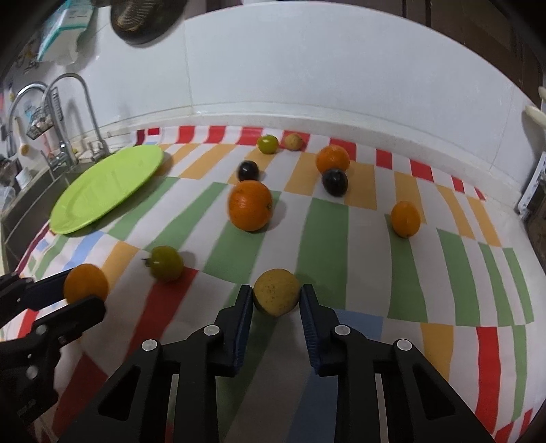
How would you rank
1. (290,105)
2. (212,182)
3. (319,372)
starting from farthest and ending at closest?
(290,105)
(212,182)
(319,372)

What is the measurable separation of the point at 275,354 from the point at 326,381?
36 millimetres

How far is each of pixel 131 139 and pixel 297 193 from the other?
45.1cm

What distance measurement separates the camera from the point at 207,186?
0.233 m

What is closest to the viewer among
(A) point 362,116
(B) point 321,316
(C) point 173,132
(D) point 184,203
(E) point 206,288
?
(B) point 321,316

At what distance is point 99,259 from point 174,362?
17.5 centimetres

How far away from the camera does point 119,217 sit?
19.9cm

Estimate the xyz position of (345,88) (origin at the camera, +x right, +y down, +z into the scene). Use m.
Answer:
(0.105, -0.221, 0.250)

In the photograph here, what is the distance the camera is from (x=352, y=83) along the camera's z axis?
0.790 ft

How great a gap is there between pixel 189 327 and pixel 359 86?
1.175 feet

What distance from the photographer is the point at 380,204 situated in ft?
0.693

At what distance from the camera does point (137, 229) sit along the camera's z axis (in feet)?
0.610

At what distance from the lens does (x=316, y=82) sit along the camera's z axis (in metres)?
0.256

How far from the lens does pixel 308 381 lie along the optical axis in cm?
10.1

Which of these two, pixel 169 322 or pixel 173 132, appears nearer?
pixel 169 322

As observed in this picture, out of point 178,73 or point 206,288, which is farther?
point 178,73

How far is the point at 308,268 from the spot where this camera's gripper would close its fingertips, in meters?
0.038

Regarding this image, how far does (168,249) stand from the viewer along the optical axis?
0.461 ft

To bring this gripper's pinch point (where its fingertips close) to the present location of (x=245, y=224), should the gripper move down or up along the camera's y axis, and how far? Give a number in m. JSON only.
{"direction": "up", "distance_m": 0.044}

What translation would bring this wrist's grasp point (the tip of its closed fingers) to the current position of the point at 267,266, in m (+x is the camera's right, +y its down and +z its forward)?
(-0.008, -0.012, 0.029)

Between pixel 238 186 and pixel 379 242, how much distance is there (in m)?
0.134

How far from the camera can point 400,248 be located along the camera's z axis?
17.0cm

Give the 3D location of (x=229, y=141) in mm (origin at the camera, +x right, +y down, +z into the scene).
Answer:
(-79, -157, 324)

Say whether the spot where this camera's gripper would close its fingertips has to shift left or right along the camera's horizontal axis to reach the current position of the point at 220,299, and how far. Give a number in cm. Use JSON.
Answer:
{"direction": "left", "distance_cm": 4.0}

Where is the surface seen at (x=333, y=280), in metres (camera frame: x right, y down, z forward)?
(0.043, 0.034, 0.150)

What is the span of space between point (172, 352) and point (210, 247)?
0.371 ft

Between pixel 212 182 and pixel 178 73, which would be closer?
pixel 212 182
